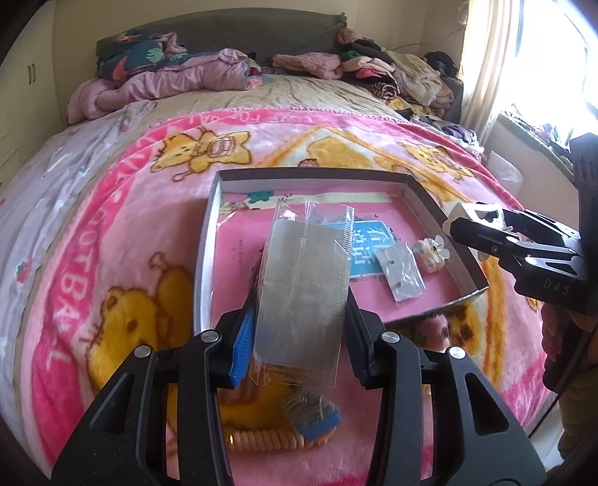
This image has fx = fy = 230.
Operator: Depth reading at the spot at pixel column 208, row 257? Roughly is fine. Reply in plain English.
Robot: As far as I can tell, the spot at pixel column 208, row 257 is 0.22 m from the camera.
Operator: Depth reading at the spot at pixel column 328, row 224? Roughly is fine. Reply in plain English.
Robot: As far as I can tell, the spot at pixel column 328, row 224 is 0.11 m from the camera.
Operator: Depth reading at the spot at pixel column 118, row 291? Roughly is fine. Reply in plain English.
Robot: As far as I can tell, the spot at pixel column 118, row 291 is 0.19 m from the camera.
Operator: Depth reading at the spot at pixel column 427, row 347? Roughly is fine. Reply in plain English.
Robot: As far as I can tell, the spot at pixel column 427, row 347 is 0.16 m from the camera.
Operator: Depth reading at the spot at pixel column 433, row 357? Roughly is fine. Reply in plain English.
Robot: As far as I can tell, the spot at pixel column 433, row 357 is 0.07 m from the camera.
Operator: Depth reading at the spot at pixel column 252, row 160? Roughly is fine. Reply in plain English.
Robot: As far as I can tell, the spot at pixel column 252, row 160 is 0.38 m from the camera.
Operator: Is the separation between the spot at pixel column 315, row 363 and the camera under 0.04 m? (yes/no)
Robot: No
